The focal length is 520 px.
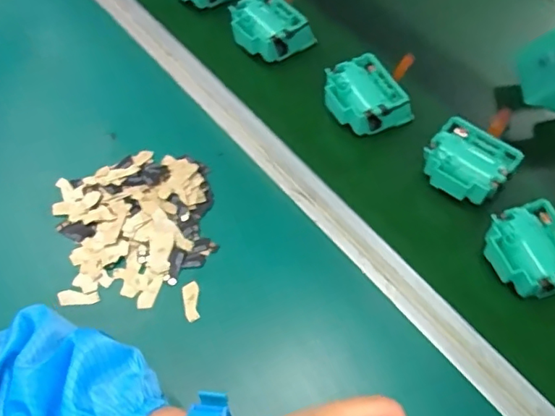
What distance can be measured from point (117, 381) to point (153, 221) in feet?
0.598

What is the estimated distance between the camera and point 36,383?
306mm

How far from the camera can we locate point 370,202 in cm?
55.8

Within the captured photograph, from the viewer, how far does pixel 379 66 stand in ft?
1.872

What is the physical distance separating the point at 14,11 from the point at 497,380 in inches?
30.61

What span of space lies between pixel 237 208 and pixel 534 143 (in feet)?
1.042

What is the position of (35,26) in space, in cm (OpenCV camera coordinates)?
(-35.4, -25.9, 78.4)

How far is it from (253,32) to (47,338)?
399 mm

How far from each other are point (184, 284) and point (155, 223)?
0.215 ft

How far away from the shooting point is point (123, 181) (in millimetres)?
522

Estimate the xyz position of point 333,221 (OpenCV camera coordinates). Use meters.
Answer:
(0.052, 0.015, 0.498)

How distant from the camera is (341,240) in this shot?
1.622ft

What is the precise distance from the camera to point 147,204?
1.622 feet

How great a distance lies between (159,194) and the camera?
50.3 centimetres

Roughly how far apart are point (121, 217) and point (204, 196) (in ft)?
0.265

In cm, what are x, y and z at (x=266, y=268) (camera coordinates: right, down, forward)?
(-1.3, 6.7, 56.0)

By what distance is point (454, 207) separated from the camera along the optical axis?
1.697 ft

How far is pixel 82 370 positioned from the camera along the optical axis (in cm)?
32.3
